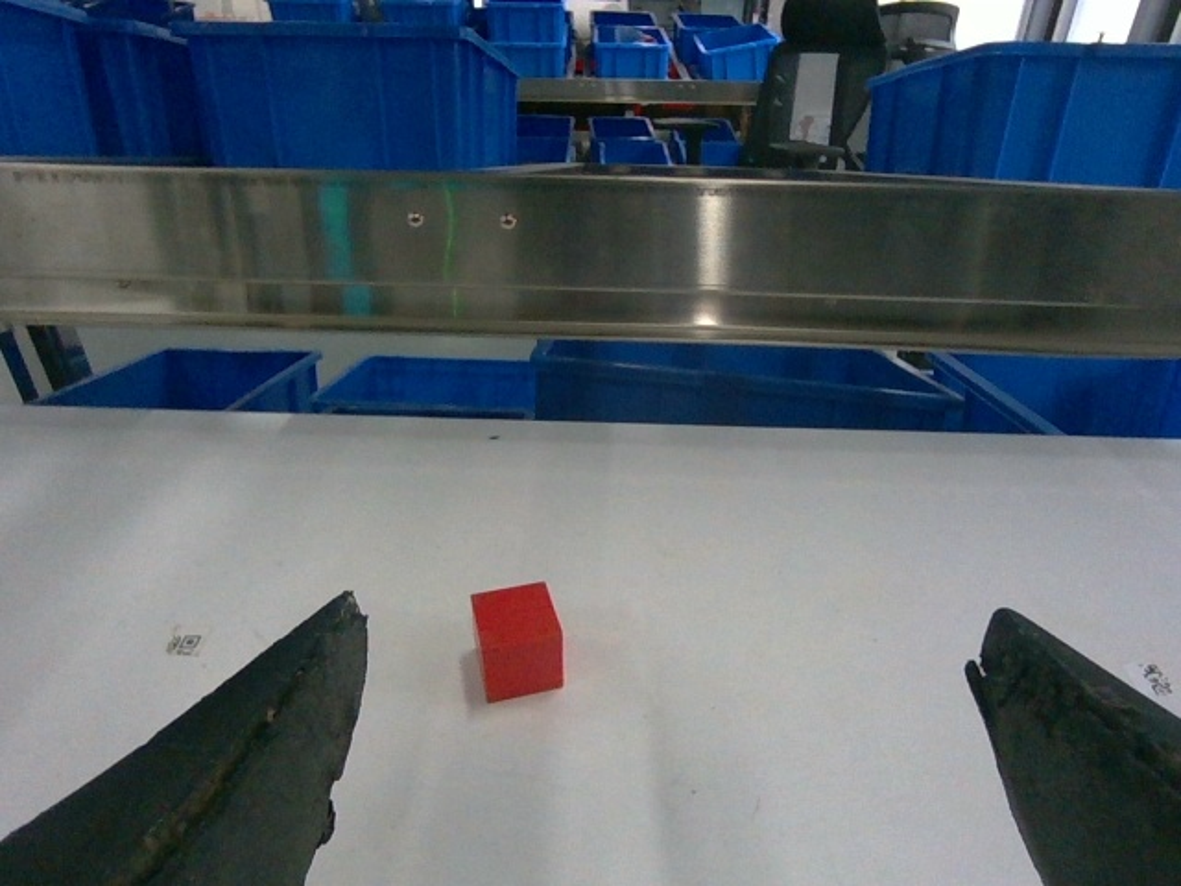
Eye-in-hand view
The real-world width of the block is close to 0.035 meters.
